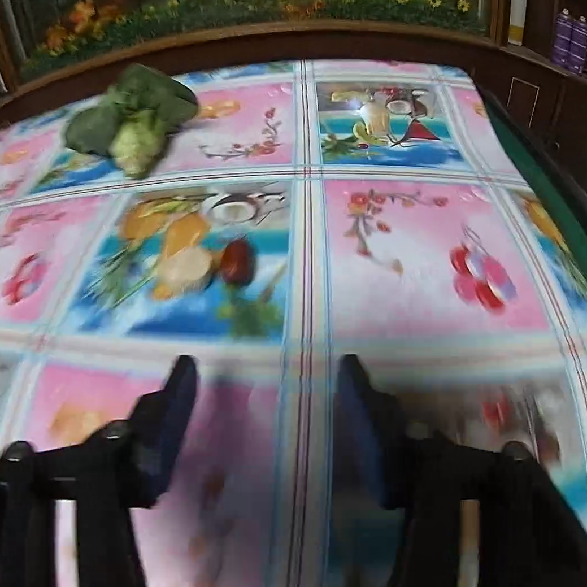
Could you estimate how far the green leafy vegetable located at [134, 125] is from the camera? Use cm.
Approximately 24.4 cm
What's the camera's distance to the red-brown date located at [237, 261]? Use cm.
Approximately 17.0 cm
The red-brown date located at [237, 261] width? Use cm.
Approximately 1.8 cm
